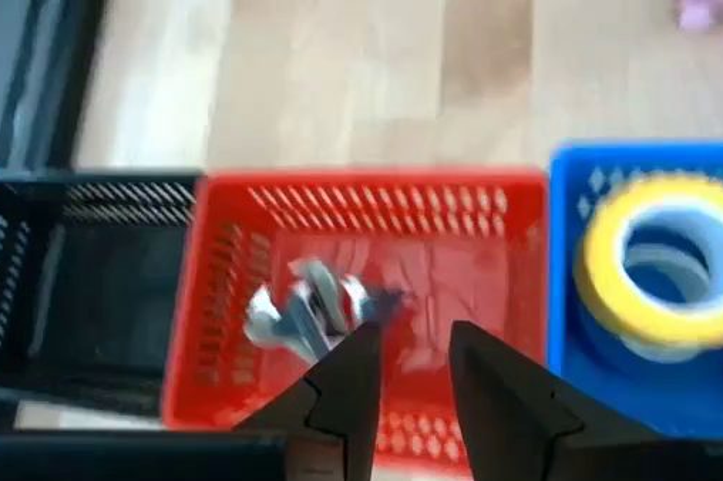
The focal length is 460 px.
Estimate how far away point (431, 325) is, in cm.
22.8
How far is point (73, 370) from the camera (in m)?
0.266
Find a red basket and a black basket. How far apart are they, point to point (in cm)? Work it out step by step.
Red basket: pixel (367, 244), depth ≈ 24.3 cm
Black basket: pixel (54, 308), depth ≈ 28.1 cm
Gap across the image ≈ 19.7 cm
Depth gap = 28.1 − 24.3 = 3.8 cm
Distance = √(gap across the image² + depth gap²) = √(19.7² + 3.8²) = 20.1 cm
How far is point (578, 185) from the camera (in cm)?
18.1
